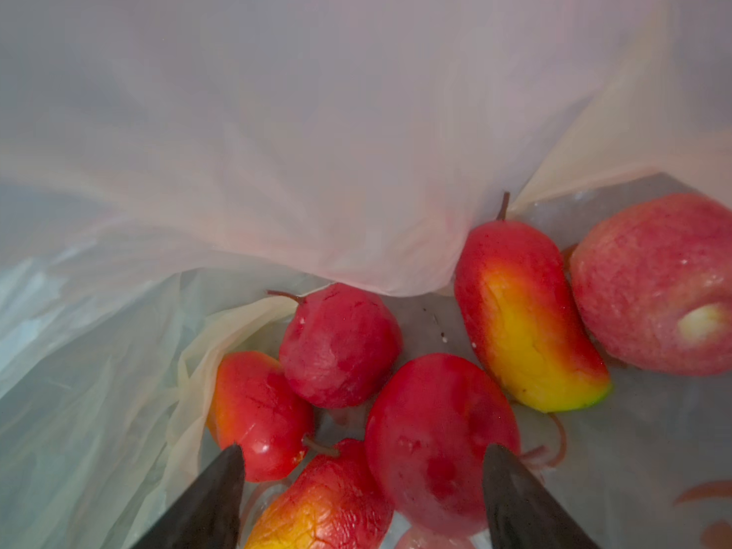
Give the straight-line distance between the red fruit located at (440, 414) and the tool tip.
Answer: 4.7 cm.
